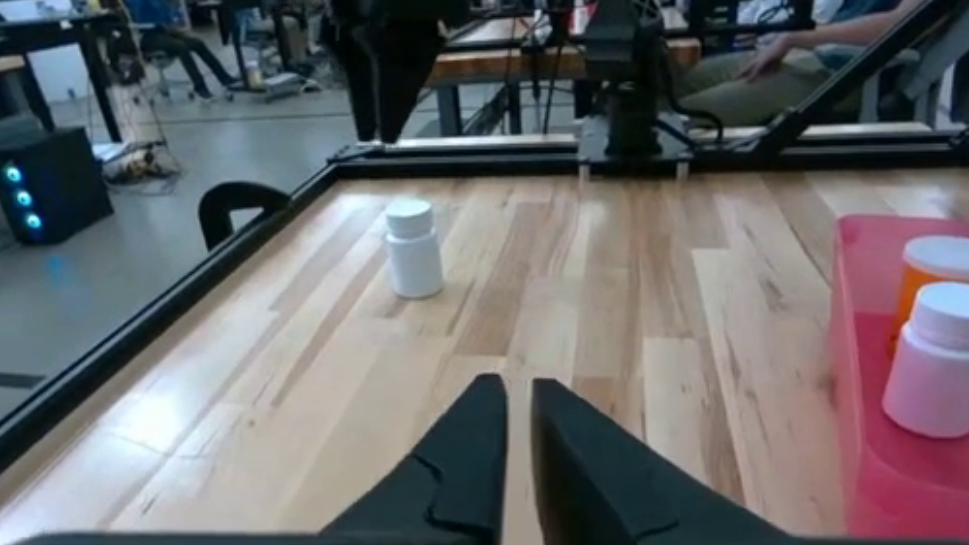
In the direction the fingers point, how far is the white bottle at (952, 332) ahead of the jaws? (in millimeters)
Answer: 173
sideways move needed to align with the white bottle at (952, 332)? (in millimeters) Use signs: + is right.
Answer: 217
